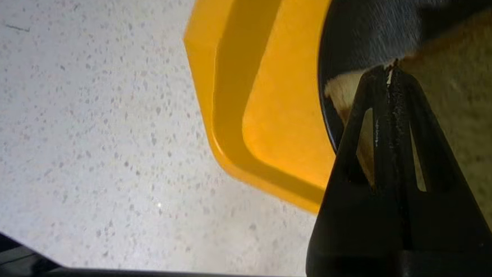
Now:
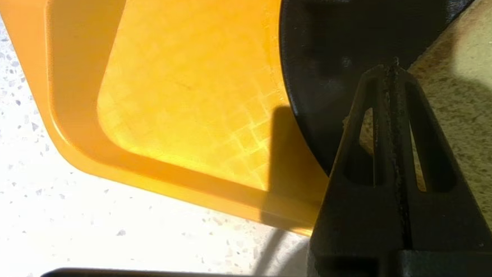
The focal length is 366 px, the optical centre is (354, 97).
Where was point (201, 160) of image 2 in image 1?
[318, 176]
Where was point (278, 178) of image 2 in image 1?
hidden
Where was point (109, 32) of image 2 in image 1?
[254, 66]
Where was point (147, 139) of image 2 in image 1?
[277, 154]
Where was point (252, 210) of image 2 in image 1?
hidden
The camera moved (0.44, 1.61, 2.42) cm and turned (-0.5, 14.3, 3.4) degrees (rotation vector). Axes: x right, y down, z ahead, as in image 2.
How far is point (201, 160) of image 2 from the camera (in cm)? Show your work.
In image 1: (318, 176)
Lens distortion: small
Without the rotation = (318, 176) rotated by (0.5, -14.3, -3.4) degrees = (227, 182)
Disparity in x = 227 − 201 = 26 px
Pixels from centre = 227 − 354 = -127 px
Depth = (focal length × move right − pixels from centre × move ahead) / disparity = (366 × 0.44 − (-127) × 2.42) / 26 = (161.04 − (-307.34)) / 26 = 468.38 / 26 = 18.0 cm
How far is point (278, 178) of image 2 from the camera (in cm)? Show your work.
In image 1: hidden, so can't triangulate
Depth by eye ≈ 17.6 cm
